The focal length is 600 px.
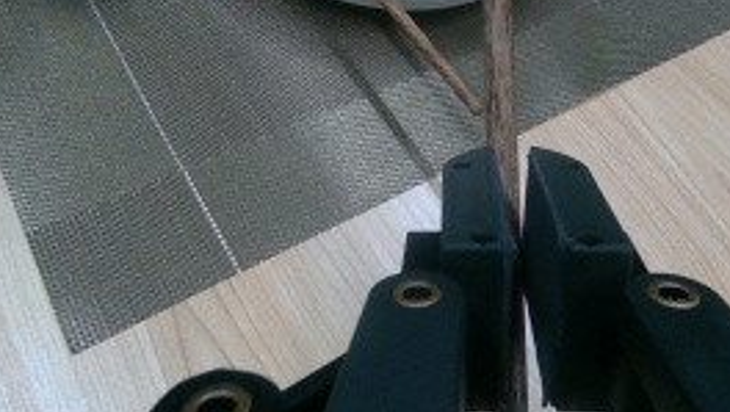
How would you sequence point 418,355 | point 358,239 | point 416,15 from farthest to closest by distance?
point 416,15, point 358,239, point 418,355

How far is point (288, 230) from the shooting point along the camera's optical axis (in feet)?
0.766

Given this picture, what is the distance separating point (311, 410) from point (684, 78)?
11.45 inches

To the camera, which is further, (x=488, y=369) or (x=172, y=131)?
(x=172, y=131)

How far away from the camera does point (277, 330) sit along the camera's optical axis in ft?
0.703

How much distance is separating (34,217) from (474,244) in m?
0.201

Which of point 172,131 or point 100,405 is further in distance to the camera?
point 172,131

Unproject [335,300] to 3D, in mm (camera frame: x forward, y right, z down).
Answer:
(220, -9, 33)

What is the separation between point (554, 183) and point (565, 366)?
0.091ft

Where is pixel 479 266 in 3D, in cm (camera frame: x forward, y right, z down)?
(7.9, 1.5, 0.8)

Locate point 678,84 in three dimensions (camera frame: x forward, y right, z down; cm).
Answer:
(28.5, 16.0, -6.2)

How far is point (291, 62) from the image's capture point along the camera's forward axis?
0.276 meters

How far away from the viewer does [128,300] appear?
218 millimetres

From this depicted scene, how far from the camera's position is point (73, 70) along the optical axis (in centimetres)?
26.8

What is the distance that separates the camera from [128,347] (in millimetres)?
210

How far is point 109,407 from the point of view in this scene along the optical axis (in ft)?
0.656

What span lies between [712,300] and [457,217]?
3.5 centimetres

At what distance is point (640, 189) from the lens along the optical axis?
0.823 ft

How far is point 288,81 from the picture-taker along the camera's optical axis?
0.887ft

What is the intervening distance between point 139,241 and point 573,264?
0.187 metres

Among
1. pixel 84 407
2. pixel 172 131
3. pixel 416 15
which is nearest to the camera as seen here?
pixel 84 407

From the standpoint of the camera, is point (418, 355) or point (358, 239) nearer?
point (418, 355)

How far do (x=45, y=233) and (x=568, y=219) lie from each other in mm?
204
